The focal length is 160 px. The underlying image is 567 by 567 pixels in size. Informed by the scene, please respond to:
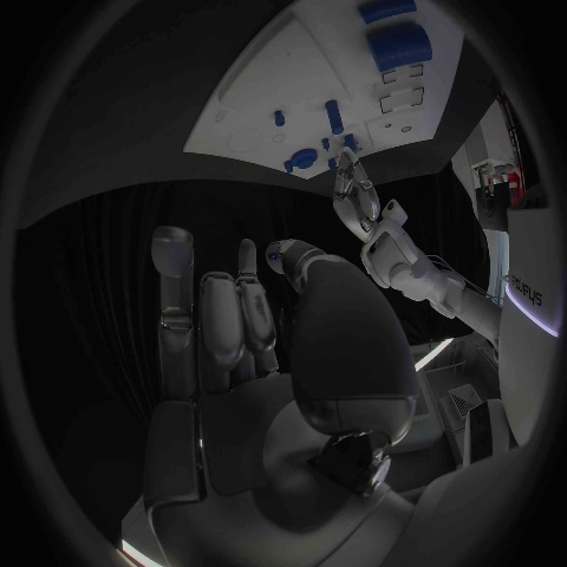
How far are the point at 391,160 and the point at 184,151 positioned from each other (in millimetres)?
564

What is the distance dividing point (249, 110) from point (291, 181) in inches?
14.42

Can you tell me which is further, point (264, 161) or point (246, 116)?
point (264, 161)

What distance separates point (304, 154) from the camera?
0.298 meters

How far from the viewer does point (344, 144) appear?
0.275 meters

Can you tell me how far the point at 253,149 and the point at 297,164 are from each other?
11.6 cm

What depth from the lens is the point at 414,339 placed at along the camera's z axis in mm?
1094

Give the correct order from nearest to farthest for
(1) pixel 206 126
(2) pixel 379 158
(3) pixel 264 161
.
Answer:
(1) pixel 206 126 < (3) pixel 264 161 < (2) pixel 379 158

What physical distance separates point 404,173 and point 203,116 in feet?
2.424

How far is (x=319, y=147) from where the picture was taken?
295 mm

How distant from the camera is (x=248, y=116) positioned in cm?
17.2

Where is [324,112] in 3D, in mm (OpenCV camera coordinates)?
(64, -199, 174)

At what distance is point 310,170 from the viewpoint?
0.416m

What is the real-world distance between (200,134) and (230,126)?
0.046 metres

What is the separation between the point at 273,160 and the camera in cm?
31.7

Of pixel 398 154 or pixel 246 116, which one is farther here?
pixel 398 154

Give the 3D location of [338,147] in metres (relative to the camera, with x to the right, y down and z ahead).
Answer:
(0.135, -0.253, 0.300)

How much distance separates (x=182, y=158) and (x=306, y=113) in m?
0.218

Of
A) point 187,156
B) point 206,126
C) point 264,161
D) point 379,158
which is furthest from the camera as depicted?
point 379,158

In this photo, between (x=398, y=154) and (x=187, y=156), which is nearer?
(x=187, y=156)

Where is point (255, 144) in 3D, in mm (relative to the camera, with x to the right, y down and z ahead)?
(-45, -204, 246)

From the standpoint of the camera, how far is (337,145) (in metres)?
0.294

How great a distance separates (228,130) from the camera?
189 millimetres
